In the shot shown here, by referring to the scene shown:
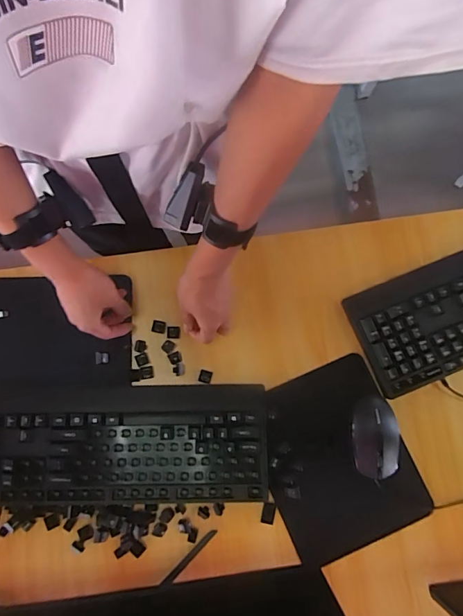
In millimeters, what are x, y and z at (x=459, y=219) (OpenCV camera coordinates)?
(338, -132, 641)

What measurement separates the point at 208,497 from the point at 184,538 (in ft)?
0.208

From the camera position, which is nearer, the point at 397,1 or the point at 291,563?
the point at 397,1

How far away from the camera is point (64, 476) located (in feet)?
1.812

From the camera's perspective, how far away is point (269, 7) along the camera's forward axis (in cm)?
24.0

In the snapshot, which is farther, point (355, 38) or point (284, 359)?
point (284, 359)

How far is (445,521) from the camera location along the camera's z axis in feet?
1.899

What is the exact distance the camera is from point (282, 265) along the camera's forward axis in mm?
628

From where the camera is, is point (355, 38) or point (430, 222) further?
point (430, 222)

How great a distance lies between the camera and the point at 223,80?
30.4 centimetres

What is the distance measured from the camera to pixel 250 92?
1.157 ft

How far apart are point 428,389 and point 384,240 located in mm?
224

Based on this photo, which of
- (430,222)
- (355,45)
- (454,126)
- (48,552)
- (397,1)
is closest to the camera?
(397,1)

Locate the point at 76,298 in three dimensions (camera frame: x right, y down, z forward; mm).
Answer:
(-185, -12, 493)

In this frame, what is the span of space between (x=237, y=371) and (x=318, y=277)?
182 mm

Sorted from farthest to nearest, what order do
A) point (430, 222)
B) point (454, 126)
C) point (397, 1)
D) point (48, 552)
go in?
point (454, 126) > point (430, 222) > point (48, 552) > point (397, 1)

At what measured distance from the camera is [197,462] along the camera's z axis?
1.859 feet

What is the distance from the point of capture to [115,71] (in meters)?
0.273

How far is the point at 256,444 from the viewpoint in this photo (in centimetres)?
57.0

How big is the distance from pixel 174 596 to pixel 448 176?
1.449 meters

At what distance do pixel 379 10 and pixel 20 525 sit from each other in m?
0.668

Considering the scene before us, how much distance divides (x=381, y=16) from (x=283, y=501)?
53.6cm

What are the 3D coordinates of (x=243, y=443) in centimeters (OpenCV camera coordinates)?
(1.5, 18.2, 56.8)
